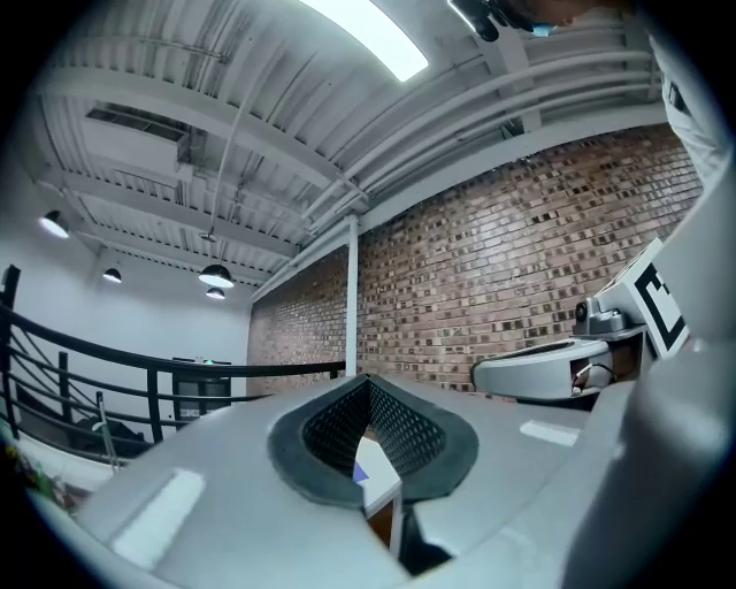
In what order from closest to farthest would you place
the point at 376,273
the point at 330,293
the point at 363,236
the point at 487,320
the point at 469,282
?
the point at 487,320
the point at 469,282
the point at 376,273
the point at 363,236
the point at 330,293

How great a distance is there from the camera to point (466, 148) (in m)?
1.322

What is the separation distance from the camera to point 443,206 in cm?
130.8

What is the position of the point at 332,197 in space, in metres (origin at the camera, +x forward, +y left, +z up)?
(2.059, 0.466, 1.220)

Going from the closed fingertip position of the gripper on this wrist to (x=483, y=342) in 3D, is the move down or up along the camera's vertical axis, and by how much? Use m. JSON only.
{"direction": "down", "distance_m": 0.259}

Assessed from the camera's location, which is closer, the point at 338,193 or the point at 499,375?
the point at 499,375

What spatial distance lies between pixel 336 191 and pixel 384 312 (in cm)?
136.9

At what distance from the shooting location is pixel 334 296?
210.6cm

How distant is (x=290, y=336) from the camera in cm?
277.9

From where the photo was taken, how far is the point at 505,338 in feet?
2.795

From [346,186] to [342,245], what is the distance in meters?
0.756

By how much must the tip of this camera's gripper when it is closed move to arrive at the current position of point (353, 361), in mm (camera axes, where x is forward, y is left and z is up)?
(1353, 144, -565)

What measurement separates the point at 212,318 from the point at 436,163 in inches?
251.81

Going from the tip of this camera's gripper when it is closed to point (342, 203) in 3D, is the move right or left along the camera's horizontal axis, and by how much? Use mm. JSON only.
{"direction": "left", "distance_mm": 299}

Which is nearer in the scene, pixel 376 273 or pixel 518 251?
pixel 518 251

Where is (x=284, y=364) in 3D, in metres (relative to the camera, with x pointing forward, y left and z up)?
(2.782, 1.500, -1.291)

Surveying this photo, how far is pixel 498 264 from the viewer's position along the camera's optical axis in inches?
37.66

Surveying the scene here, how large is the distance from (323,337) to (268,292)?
123.09 inches

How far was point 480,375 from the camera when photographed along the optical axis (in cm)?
11.0

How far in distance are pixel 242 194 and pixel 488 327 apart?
3.069 metres

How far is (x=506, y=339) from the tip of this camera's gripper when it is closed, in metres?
1.112

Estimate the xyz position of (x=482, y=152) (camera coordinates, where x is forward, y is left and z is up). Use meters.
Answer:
(1.104, -0.981, 1.208)

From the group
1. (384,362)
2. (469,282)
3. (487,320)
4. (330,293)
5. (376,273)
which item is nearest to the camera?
(487,320)

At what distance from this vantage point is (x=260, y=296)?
4.687 metres

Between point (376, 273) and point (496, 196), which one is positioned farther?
point (376, 273)

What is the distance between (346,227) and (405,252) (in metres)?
1.050

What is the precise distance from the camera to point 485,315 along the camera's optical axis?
96.2cm
